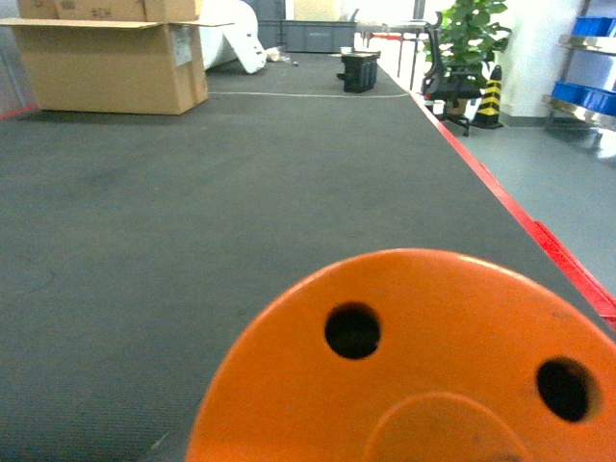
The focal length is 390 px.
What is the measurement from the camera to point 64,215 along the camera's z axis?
618 millimetres

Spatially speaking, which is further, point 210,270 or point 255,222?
point 255,222

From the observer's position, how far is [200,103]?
132.8cm

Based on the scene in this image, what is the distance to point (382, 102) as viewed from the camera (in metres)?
1.39

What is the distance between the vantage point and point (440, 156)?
901mm

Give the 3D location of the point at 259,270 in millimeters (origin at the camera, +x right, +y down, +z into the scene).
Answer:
(-70, 40, 494)

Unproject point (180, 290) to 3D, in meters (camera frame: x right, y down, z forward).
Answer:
(-0.158, 0.060, 0.457)

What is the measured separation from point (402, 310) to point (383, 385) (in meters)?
0.01

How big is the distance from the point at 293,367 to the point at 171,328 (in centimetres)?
36.6

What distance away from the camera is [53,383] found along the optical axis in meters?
0.34

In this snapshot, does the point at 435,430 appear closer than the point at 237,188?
Yes

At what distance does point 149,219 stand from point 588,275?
633 mm

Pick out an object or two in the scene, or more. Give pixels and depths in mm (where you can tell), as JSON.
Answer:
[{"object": "orange cap", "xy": [413, 365], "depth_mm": 74}, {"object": "plant", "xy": [467, 38]}]

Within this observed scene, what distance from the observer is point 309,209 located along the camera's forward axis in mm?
651

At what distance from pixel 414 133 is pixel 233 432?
108.2cm

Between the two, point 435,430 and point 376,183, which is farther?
point 376,183

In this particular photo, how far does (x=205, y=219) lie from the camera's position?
0.61 meters

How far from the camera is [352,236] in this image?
579 millimetres
